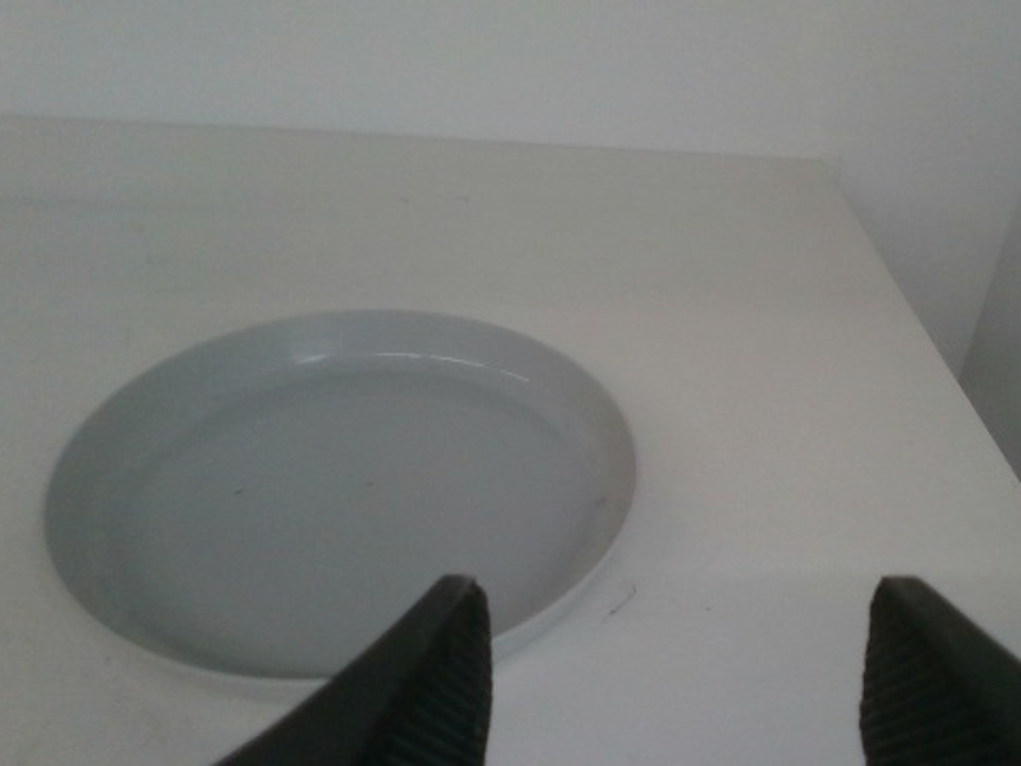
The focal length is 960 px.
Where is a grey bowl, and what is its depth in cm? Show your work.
Pixel: (337, 490)
Endpoints: (51, 561), (623, 419)
Apparent span = √((623 − 51)² + (561 − 419)²) = 589 px
Physical span ≈ 18.5 cm
Distance from the camera = focal length × physical span / apparent span = 960 × 18.5 / 589 = 30.2 cm
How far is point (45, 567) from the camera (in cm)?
29.2
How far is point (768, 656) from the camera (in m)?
0.290
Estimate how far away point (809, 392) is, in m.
0.409
